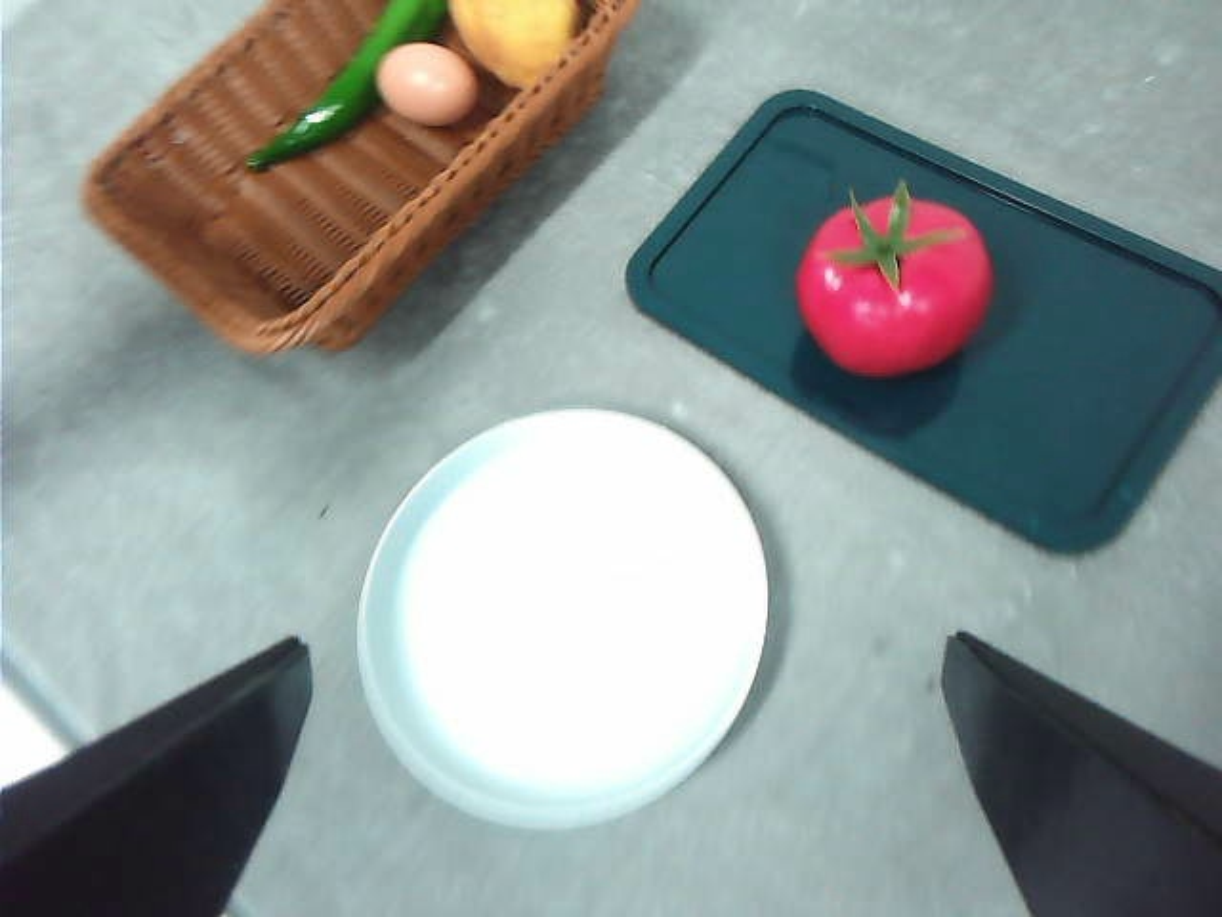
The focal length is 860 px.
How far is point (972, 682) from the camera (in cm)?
11.2
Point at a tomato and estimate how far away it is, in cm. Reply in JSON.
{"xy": [894, 283], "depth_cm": 36.3}
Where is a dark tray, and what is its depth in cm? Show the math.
Location: (1070, 411)
Edge pixels: (707, 170), (1182, 439)
Apparent span = √((1182 - 707)² + (439 - 170)²) = 546 px
Real span ≈ 26.8 cm
Depth = focal length × real span / apparent span = 860 × 26.8 / 546 = 42.2 cm
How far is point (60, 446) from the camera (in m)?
0.49
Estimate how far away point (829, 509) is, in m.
0.40
